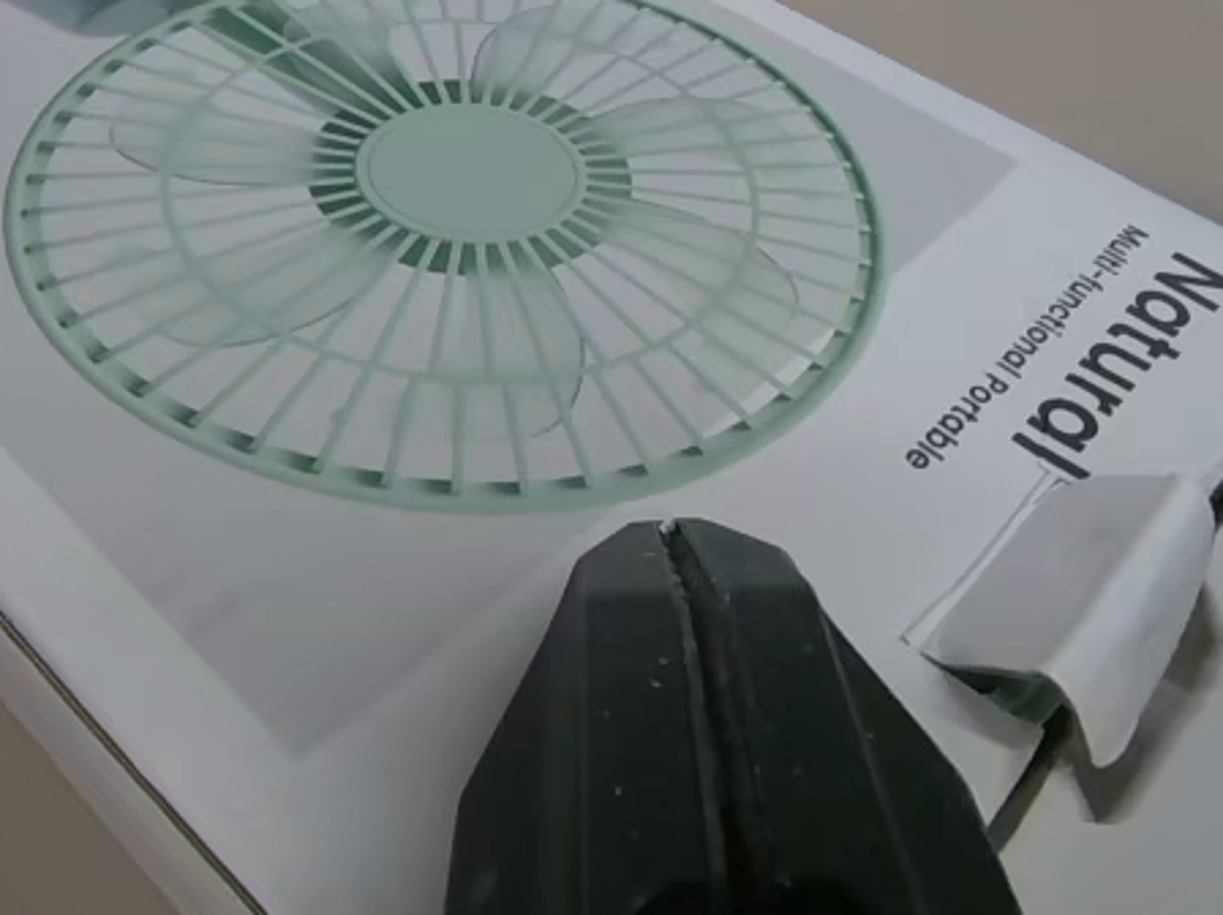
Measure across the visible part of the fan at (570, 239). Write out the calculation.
Physical size ≈ 10.6 cm
Opposite edges: (9, 239), (875, 239)
Size in the image = 875 - 9 = 866 px
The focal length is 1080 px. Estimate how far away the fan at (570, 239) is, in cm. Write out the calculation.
Depth = focal length × physical size / size in the image = 1080 × 10.6 / 866 = 13.2 cm
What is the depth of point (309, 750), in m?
0.092
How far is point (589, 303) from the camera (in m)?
0.129
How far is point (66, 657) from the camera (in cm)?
9.6
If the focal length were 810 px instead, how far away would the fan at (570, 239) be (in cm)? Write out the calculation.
Depth = focal length × physical size / size in the image = 810 × 10.6 / 866 = 9.9 cm
